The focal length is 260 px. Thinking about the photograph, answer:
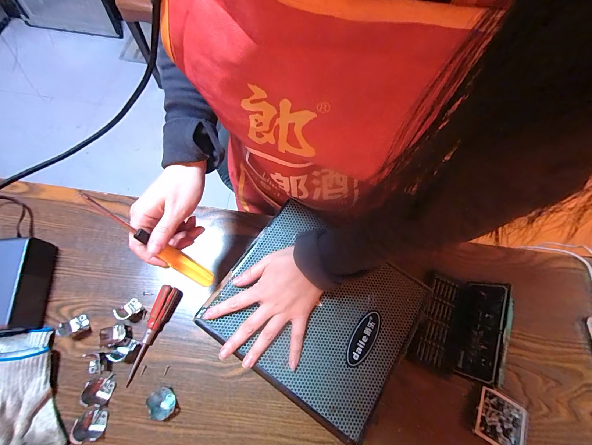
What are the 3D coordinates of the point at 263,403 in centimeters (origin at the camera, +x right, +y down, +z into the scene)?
(-4.6, 25.1, 36.8)

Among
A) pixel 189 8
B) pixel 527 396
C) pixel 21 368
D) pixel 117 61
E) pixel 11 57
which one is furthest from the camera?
pixel 117 61

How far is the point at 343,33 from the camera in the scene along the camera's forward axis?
0.437 feet

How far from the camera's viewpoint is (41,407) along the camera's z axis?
1.116 ft

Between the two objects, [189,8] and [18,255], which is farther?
[18,255]

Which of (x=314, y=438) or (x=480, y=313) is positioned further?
(x=480, y=313)

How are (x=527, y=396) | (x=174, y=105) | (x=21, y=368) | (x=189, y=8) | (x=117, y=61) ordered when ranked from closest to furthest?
(x=189, y=8), (x=174, y=105), (x=21, y=368), (x=527, y=396), (x=117, y=61)

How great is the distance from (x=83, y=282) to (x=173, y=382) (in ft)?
0.69

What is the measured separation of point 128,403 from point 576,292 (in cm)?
71.8

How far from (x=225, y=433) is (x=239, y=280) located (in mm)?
211

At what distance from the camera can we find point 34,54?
142.2 cm

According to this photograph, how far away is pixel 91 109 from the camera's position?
5.128 ft

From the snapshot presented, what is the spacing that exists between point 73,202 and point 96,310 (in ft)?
0.64

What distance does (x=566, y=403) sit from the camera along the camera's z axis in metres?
0.38

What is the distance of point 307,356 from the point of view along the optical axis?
1.023 feet

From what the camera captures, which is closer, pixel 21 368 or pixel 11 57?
pixel 21 368

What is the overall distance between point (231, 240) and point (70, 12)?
1.77 meters

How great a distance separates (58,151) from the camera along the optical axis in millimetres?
1442

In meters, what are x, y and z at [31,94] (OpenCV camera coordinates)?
(-1.411, -0.681, 1.408)

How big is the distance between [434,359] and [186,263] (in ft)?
1.23

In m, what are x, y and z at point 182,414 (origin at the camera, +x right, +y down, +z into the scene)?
(-0.153, 0.258, 0.356)

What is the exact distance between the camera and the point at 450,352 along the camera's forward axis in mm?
393

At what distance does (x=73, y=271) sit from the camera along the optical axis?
416 millimetres
